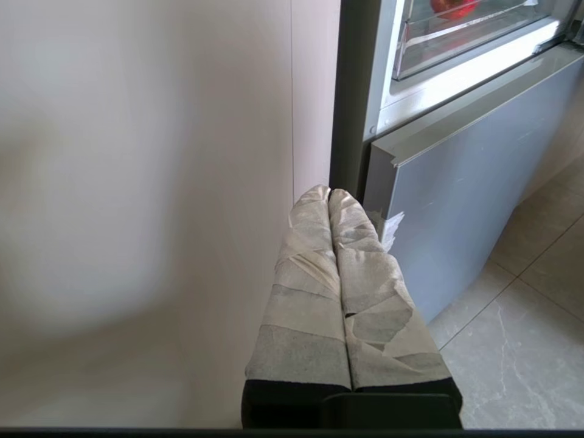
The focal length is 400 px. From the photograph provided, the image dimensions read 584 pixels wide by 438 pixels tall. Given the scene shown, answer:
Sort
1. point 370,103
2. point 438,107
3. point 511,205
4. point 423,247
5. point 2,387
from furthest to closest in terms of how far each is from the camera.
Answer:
point 511,205
point 423,247
point 438,107
point 370,103
point 2,387

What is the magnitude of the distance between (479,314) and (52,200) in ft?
4.210

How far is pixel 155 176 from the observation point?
37.5 centimetres

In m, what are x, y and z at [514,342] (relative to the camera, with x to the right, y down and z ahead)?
(0.684, 0.380, 1.202)

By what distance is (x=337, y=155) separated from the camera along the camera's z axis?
0.574 metres

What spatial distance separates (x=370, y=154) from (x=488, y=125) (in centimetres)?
22.3

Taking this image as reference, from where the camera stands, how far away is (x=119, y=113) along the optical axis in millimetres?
318

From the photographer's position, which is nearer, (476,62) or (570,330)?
(476,62)

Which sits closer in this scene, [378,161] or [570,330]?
[378,161]

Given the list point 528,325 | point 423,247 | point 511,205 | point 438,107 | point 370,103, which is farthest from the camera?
point 528,325

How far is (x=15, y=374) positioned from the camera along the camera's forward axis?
39.7 cm

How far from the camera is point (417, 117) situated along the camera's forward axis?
23.30 inches

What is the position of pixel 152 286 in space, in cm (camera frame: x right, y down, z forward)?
(-16.1, 7.8, 45.8)

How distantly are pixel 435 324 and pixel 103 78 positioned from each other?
1.199 metres

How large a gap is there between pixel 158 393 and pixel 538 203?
5.334ft

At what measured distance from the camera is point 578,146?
62.09 inches

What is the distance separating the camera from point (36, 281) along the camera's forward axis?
13.91 inches

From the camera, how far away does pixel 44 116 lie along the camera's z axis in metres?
0.283

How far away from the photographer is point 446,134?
55.7 centimetres

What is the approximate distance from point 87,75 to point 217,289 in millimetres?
332

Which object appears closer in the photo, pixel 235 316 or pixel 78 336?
pixel 78 336

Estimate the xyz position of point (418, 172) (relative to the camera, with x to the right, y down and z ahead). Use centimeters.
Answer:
(17.4, -6.5, 54.8)

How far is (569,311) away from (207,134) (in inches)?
54.36
